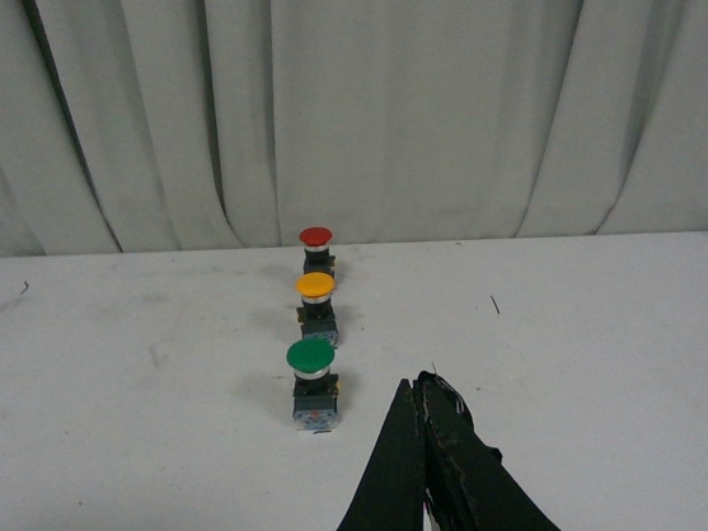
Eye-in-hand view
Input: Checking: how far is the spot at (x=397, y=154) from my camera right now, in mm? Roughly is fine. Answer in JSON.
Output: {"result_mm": 636}
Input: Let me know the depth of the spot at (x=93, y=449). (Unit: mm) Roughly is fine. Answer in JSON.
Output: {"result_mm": 421}
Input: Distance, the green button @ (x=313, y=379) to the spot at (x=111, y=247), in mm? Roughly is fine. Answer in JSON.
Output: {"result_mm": 458}
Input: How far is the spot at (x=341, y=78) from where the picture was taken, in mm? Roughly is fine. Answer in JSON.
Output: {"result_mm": 574}
